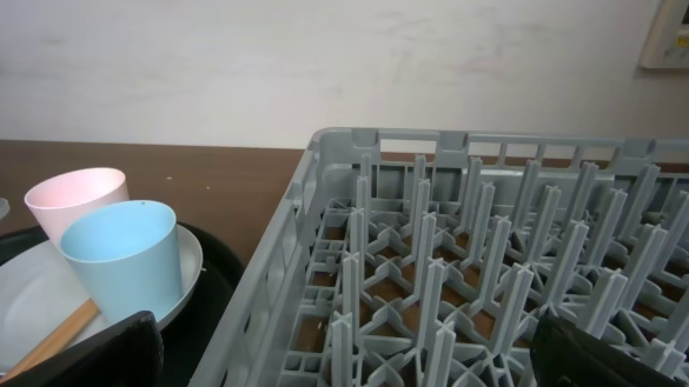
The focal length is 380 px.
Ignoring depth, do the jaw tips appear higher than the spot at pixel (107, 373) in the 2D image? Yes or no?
Yes.

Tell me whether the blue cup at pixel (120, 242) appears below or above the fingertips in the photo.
Above.

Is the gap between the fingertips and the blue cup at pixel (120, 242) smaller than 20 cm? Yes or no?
No.

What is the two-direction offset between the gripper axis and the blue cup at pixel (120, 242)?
18.2 cm left, 9.5 cm down.

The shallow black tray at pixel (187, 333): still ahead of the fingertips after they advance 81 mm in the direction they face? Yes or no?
Yes.

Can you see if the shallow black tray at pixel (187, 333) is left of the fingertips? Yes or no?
Yes.

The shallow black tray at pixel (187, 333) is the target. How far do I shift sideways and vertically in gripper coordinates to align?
12.4 cm left, 15.9 cm down.

